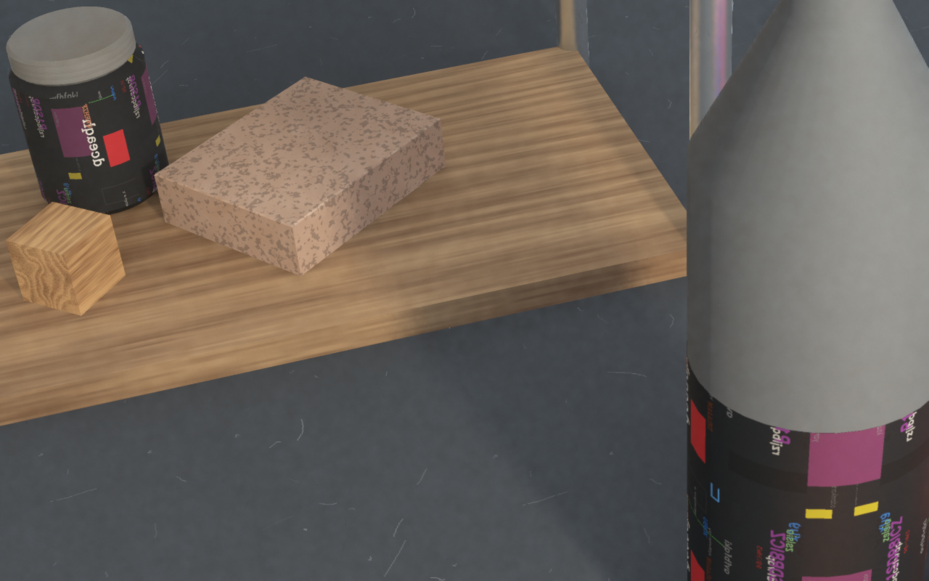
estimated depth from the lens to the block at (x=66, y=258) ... 82 centimetres.
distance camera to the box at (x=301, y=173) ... 87 centimetres.
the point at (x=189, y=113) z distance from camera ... 104 centimetres.
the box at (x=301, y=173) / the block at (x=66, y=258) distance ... 14 centimetres.
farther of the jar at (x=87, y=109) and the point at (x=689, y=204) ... The jar at (x=87, y=109).
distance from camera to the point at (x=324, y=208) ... 84 centimetres.
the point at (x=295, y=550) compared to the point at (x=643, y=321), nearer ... The point at (x=295, y=550).
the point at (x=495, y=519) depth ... 71 centimetres.
